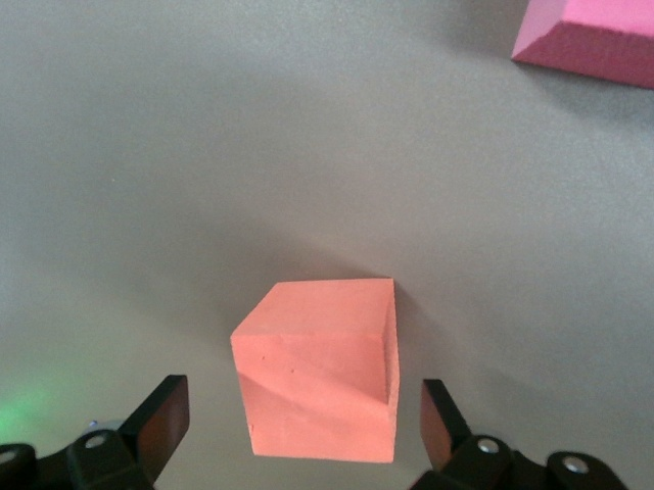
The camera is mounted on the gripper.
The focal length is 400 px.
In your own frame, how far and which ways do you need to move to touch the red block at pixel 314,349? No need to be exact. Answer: right: 0 inches; up: 1 inch; back: 0 inches
